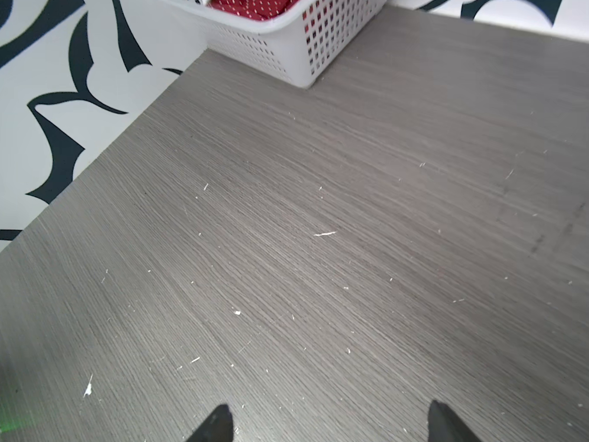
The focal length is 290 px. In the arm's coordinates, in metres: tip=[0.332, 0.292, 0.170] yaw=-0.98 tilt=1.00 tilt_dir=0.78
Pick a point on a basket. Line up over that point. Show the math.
Basket: pixel (291, 44)
Where the gripper would land: (385, 419)
Offset right in the image ~ -0.063 m
Offset up in the image ~ 0.355 m
Image right, in the arm's axes = (cos(yaw), sin(yaw)) = (cos(-0.98), sin(-0.98)) = (0.557, -0.830)
Image up, in the arm's axes = (-sin(yaw), cos(yaw)) = (0.830, 0.557)
Move = offset right * image right + offset up * image up = -0.063 * (0.557, -0.830) + 0.355 * (0.830, 0.557) = (0.260, 0.250) m
Target = tip + move = (0.332, 0.292) + (0.260, 0.250) = (0.592, 0.542) m
Length of the move = sqrt(0.260**2 + 0.250**2) = 0.361 m
Lined up to begin with (within 0.02 m)? 0.361 >= 0.02, so no
